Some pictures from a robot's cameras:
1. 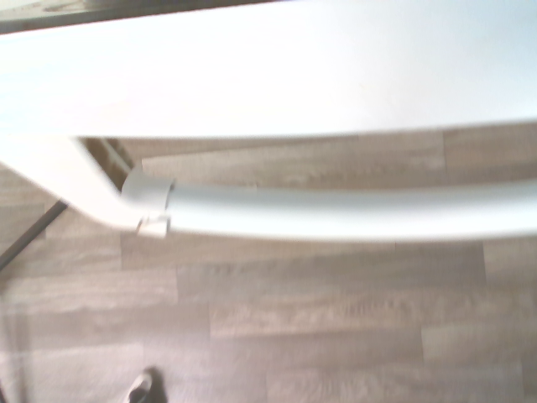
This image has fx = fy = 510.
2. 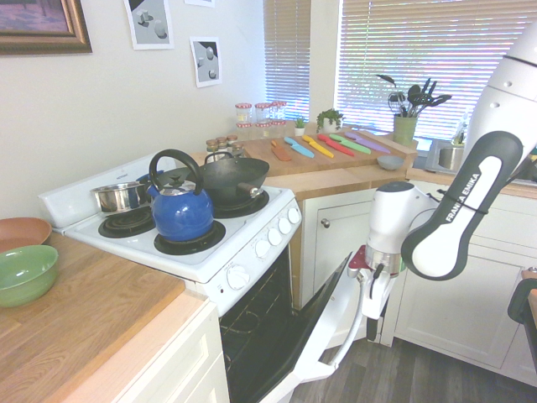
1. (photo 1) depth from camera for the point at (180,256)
103.9 cm
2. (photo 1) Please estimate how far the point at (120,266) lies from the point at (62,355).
21.8 cm
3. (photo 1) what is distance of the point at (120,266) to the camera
104.7 cm
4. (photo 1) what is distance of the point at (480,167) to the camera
94.8 cm
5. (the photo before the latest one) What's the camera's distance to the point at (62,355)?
105.3 cm
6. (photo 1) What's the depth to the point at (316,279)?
102.2 cm
